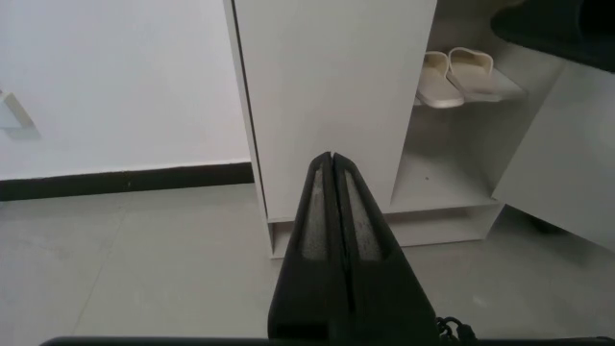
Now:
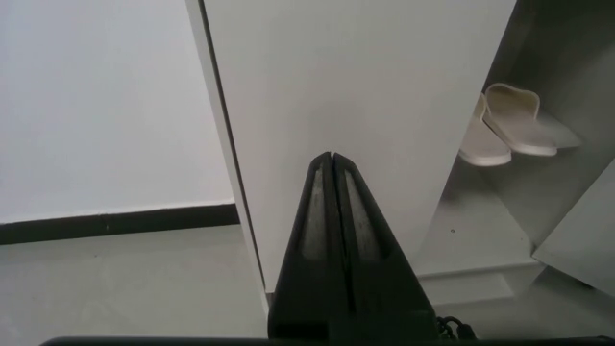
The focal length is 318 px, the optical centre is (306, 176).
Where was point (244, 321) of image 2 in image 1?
[250, 257]
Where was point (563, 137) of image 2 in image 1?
[510, 89]
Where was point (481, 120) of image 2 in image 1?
[445, 77]
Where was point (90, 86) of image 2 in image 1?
[123, 52]
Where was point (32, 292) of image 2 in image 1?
[66, 236]
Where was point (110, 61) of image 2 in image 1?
[141, 29]
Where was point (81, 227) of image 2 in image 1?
[106, 183]
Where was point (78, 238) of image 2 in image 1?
[102, 194]
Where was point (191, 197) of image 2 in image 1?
[203, 156]
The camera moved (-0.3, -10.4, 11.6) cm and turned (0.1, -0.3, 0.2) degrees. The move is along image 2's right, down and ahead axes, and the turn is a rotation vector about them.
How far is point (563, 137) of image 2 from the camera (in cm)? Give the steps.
Match in image 1: (510, 89)
Lens distortion: small
Without the rotation = (510, 89) rotated by (-0.1, 0.3, -0.2) degrees = (512, 89)
Disparity in x = 512 − 563 = -51 px
Pixels from centre = 512 − 306 = 206 px
Depth = (focal length × move right − pixels from centre × move ahead) / disparity = (318 × (-0.3) − 206 × 11.6) / (-51) = (-95.4 − 2389.6) / (-51) = -2485 / (-51) = 48.7 cm
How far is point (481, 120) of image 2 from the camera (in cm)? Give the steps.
Match in image 1: (445, 77)
Lens distortion: small
Without the rotation = (445, 77) rotated by (-0.1, 0.3, -0.2) degrees = (447, 77)
Disparity in y = 77 − 120 = -43 px
Pixels from centre = 77 − 176 = -99 px
Depth = (focal length × move down − pixels from centre × move ahead) / disparity = (318 × (-10.4) − (-99) × 11.6) / (-43) = (-3307.2 − (-1148.4)) / (-43) = -2158.8 / (-43) = 50.2 cm
